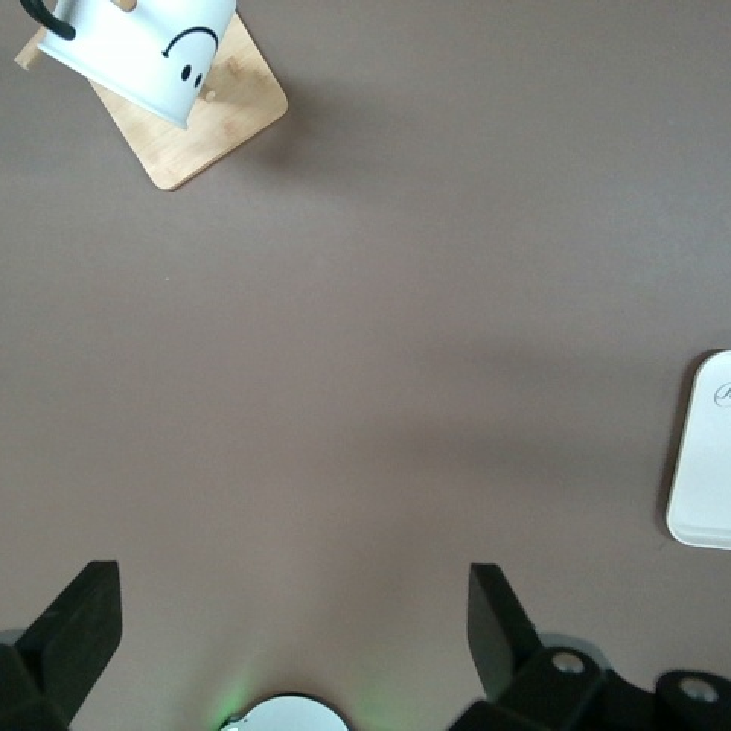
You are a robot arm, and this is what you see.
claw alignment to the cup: 94 millimeters left, 228 millimeters up.
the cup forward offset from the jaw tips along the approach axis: 185 millimeters.
